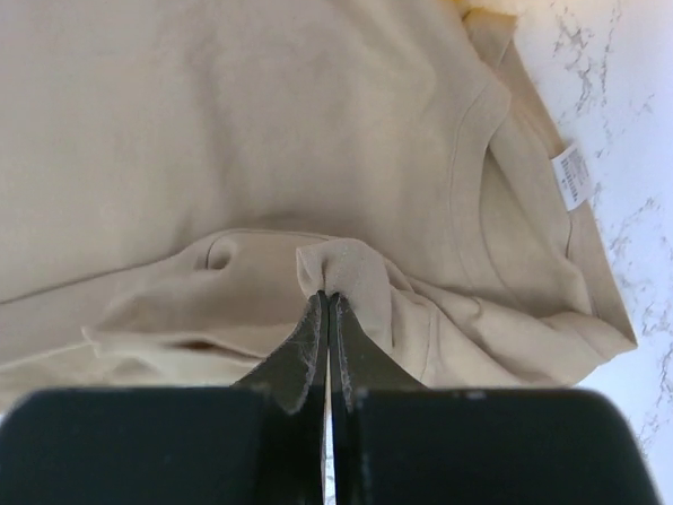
Q1. I'm checking: the tan t-shirt @ 203,122 further than 600 millimeters from the camera? Return a boolean.
A1. false

